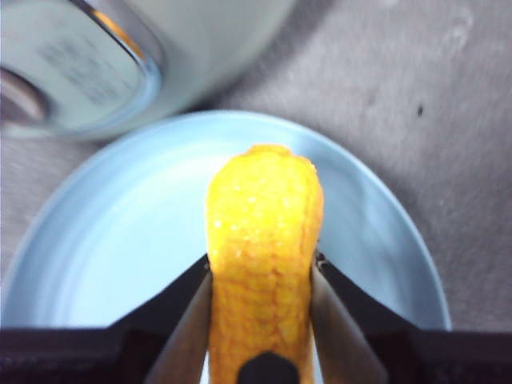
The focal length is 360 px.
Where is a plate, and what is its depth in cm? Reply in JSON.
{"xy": [118, 232], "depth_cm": 19.5}
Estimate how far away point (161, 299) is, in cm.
9.3
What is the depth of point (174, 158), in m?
0.192
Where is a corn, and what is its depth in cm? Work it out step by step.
Location: (266, 198)
Endpoints: (210, 264), (310, 264)
Span in pixels = 310 - 210 = 100 px
Actual span: about 3.1 cm
Depth = focal length * actual span / span in pixels = 360 * 3.1 / 100 = 11.2 cm
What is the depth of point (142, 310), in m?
0.088
